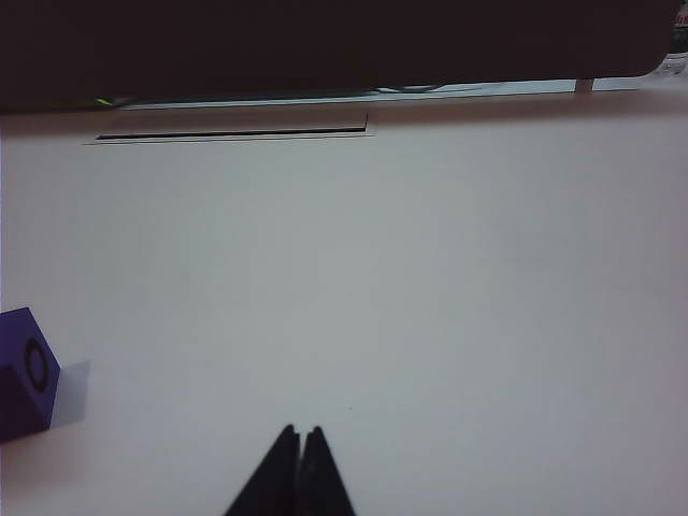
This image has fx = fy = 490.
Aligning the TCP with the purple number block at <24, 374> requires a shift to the left.
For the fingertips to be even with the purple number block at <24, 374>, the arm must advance 11.9 cm.
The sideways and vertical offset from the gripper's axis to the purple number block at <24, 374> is 16.3 cm to the left and 10.3 cm down.
